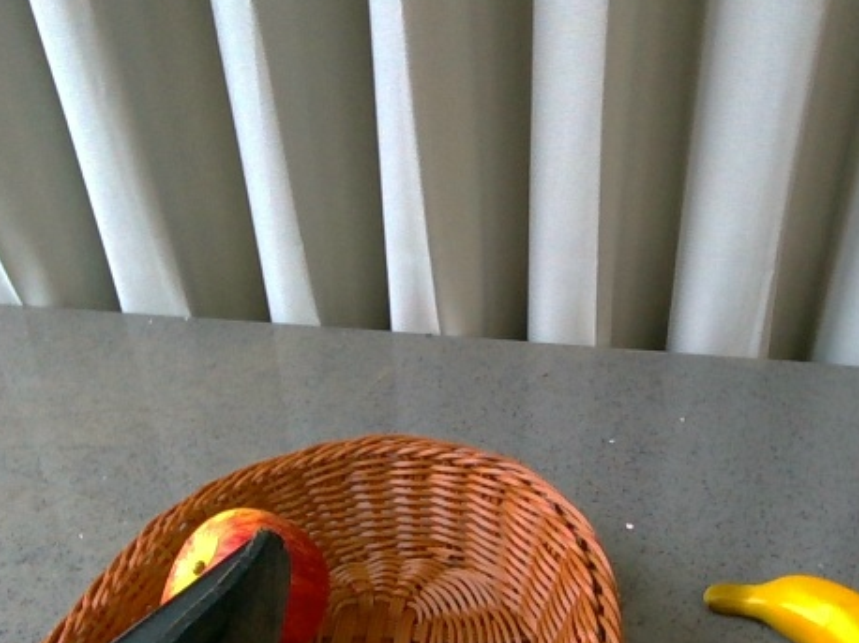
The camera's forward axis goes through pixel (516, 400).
What are the components, in inches, of the vector that starts at the fingertips and ends at the banana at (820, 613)? Use camera axes x right, y down, z forward.
(5.8, 3.5, 10.9)
